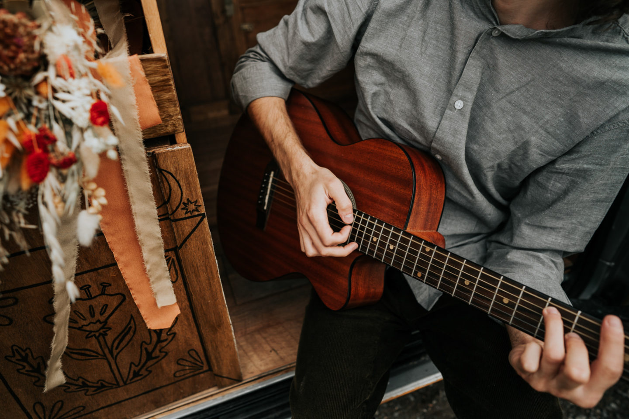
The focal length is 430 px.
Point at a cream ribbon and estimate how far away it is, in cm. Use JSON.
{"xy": [62, 300], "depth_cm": 58.8}
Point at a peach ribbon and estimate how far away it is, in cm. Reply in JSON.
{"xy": [128, 245], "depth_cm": 59.7}
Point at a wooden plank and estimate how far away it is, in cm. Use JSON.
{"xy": [197, 253], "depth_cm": 67.8}
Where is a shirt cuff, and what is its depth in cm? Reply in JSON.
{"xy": [258, 84], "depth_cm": 82.0}
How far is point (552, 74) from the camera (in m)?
0.626
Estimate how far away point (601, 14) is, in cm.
56.8
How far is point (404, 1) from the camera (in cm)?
71.7
